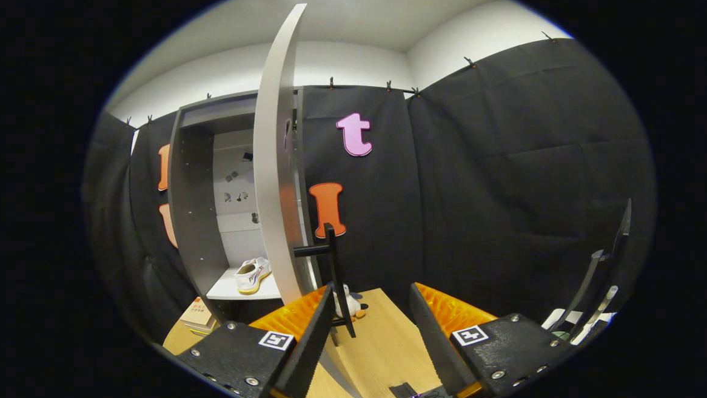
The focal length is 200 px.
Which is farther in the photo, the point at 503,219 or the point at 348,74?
the point at 348,74

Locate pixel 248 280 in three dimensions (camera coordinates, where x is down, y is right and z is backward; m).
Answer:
(0.244, -0.285, -0.437)

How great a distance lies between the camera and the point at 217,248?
57.2 centimetres

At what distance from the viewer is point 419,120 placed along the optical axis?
956 mm

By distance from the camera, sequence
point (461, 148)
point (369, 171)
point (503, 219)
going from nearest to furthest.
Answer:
point (503, 219)
point (461, 148)
point (369, 171)

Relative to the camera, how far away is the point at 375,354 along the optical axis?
437mm

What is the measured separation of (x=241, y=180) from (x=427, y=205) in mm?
871

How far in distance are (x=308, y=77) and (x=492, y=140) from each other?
113.7 cm

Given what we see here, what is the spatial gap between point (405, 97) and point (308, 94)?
1.856ft

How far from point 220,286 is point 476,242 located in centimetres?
96.1

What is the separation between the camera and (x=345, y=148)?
939 mm

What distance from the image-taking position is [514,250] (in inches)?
20.33

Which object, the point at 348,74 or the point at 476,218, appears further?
the point at 348,74

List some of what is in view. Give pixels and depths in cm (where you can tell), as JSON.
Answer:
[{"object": "cardboard box", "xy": [197, 315]}, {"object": "shoe cabinet door", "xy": [275, 161]}, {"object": "dark stand", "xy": [602, 275]}, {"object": "small white plush toy", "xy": [351, 302]}, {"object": "wooden floor", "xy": [384, 349], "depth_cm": 45.7}]

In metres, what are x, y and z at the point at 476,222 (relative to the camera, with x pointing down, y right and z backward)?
(0.110, 0.501, -0.694)

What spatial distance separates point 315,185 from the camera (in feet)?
3.023

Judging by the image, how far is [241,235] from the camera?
656 millimetres

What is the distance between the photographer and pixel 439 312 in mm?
93
